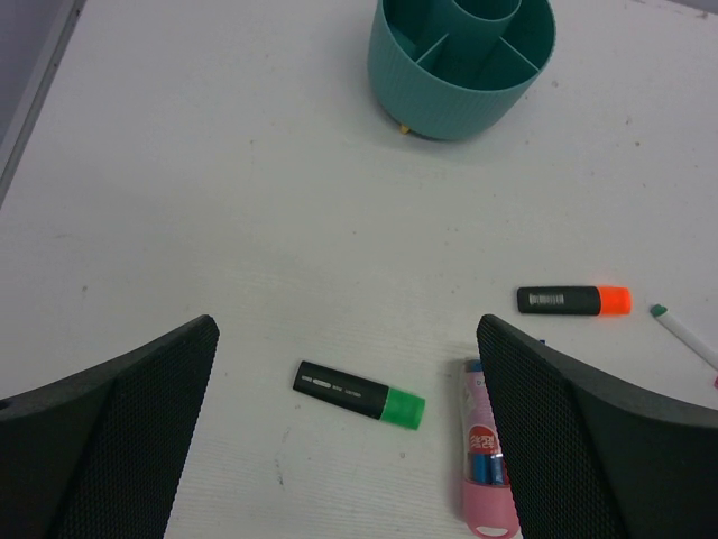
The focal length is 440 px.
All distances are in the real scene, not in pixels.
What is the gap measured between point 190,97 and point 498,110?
0.898 ft

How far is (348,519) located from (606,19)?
58.4 cm

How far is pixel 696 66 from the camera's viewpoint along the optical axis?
0.501 m

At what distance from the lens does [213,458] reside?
0.328 m

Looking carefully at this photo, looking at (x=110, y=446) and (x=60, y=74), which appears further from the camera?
(x=60, y=74)

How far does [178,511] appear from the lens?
317 mm

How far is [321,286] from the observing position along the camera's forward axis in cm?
37.2

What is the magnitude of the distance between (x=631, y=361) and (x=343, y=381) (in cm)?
26.8

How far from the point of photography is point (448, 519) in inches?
13.51

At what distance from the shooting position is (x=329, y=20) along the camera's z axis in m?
0.437

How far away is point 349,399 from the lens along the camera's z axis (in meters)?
0.340

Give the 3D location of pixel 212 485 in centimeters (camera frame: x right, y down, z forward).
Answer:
(-11.5, 15.9, 32.4)

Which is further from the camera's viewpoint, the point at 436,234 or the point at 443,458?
the point at 436,234

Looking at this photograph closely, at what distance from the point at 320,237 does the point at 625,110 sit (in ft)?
1.191

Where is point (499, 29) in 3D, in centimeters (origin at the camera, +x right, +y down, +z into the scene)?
(10.2, -18.5, 32.9)

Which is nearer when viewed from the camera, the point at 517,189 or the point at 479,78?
the point at 479,78

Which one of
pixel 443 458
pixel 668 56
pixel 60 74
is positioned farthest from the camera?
pixel 668 56

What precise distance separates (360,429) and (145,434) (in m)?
0.268

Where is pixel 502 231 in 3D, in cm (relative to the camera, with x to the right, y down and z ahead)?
(12.8, -3.8, 41.0)

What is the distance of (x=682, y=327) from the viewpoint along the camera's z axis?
1.353ft

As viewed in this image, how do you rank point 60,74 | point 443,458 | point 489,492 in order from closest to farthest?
point 489,492 < point 443,458 < point 60,74

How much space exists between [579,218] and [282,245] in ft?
0.945

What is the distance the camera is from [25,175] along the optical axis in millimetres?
357
